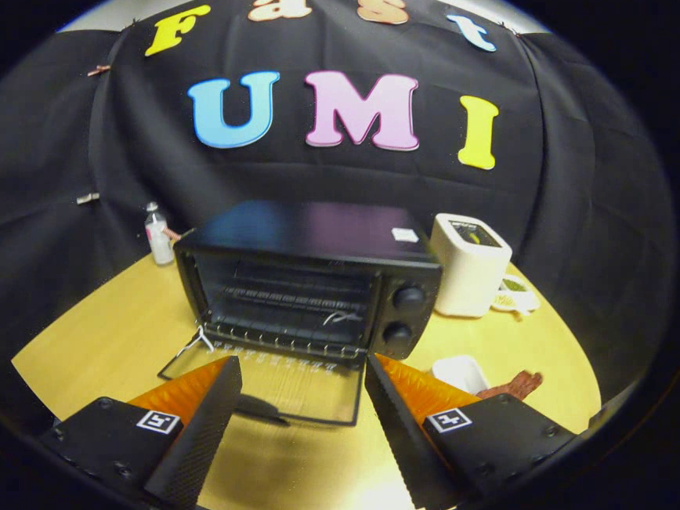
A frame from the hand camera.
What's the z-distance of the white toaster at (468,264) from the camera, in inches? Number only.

16.3

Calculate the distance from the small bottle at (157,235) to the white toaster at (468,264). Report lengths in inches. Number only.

27.3

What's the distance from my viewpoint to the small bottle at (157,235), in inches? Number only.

20.6

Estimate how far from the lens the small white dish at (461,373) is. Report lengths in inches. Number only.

11.5

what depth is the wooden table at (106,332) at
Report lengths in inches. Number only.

12.4

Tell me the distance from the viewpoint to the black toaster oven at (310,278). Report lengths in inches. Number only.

17.9

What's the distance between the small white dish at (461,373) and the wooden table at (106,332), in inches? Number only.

24.1

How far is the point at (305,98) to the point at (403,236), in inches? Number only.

25.5

